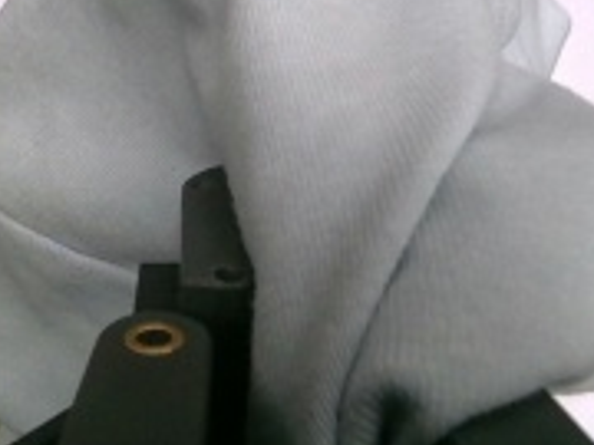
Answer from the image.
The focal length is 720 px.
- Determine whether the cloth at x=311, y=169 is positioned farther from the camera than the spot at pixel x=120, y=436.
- Yes
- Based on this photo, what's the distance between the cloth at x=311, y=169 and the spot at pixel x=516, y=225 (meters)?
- 0.02 meters
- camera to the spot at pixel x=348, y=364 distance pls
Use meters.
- 0.07 meters
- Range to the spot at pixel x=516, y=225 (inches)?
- 3 inches
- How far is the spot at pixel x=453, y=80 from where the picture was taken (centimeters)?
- 8 centimeters
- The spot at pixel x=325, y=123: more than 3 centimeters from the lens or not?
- Yes
